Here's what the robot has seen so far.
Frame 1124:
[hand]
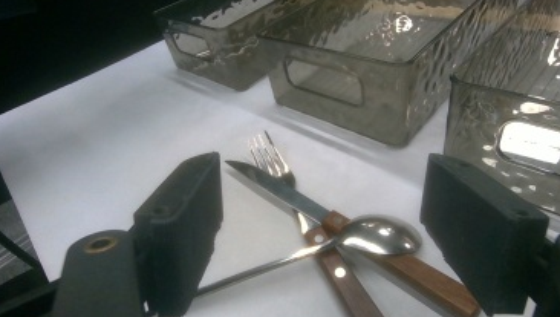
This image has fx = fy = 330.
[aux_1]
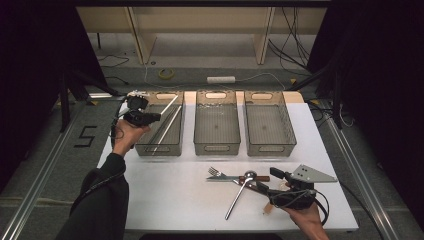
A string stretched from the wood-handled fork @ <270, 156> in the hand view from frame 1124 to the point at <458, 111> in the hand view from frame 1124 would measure 15.1 centimetres.
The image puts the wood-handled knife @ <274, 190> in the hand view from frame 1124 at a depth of 25.0 centimetres.
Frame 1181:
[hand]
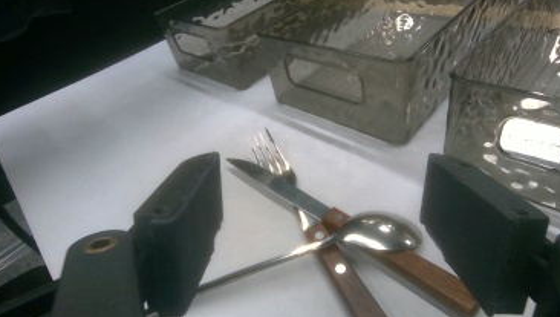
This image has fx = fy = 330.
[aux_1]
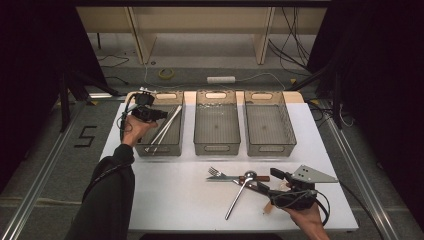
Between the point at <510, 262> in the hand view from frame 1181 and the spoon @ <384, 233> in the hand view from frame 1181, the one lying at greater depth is the spoon @ <384, 233> in the hand view from frame 1181.
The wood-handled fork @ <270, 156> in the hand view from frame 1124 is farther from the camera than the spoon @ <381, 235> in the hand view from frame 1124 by 9.2 centimetres.
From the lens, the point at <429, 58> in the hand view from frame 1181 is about 23.7 centimetres away.
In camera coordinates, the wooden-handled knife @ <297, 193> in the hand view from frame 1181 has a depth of 24.3 centimetres.
